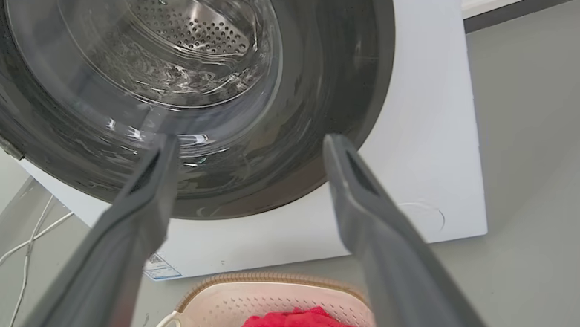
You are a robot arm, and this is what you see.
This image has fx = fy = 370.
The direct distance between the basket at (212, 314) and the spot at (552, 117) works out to 70.1 centimeters.
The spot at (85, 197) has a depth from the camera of 56.5 centimeters.
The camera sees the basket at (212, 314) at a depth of 58.8 centimeters.
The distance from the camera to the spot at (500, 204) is 64.9 centimeters.
